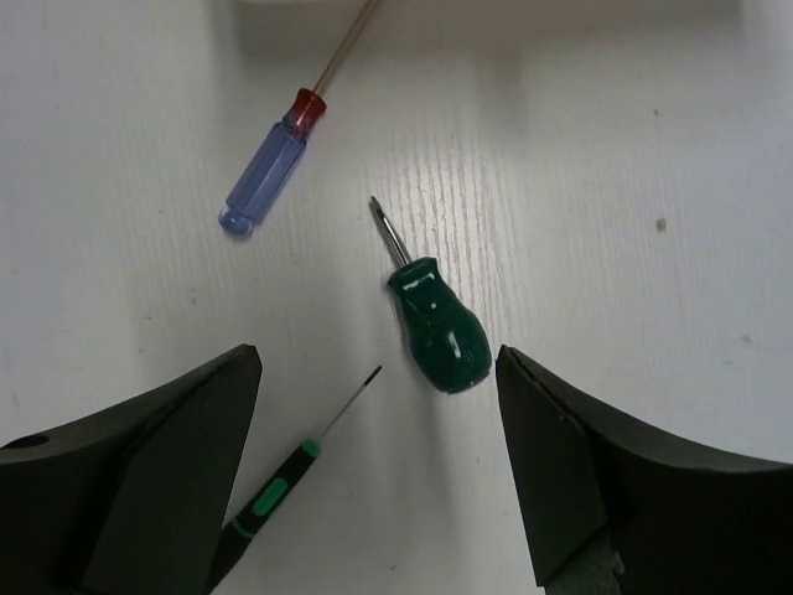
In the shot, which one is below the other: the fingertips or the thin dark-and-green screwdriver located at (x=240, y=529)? In the shot, the thin dark-and-green screwdriver located at (x=240, y=529) is below the fingertips.
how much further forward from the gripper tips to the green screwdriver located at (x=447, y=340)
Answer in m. Around 0.039 m forward.
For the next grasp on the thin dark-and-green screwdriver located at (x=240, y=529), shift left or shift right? I'm going with left.
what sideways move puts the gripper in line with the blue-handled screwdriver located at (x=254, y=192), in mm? Just about 58 mm left.
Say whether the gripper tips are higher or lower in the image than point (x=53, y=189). In the image, the gripper tips appear lower than point (x=53, y=189).
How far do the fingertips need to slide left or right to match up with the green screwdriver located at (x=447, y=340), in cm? From here, 2.8 cm right.
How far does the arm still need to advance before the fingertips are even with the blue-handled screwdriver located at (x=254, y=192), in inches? 3.7 in more.
